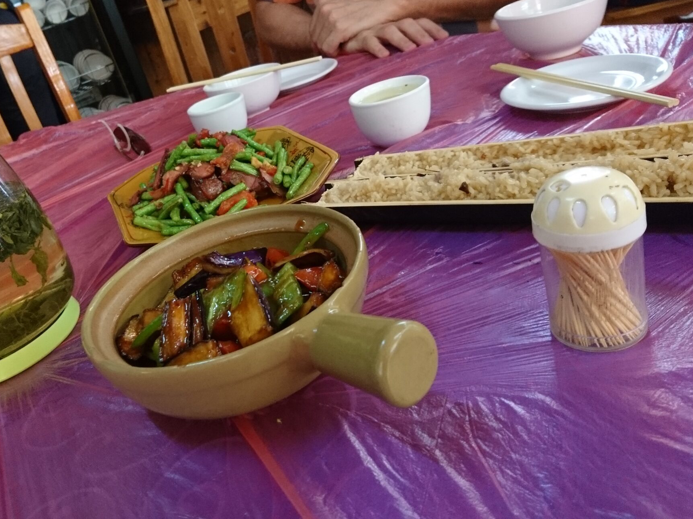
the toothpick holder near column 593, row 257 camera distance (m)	0.366
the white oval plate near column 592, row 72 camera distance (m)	0.793
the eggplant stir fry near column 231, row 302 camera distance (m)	0.412
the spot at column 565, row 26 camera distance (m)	0.853
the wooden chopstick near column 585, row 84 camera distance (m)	0.685
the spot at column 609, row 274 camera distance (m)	0.374
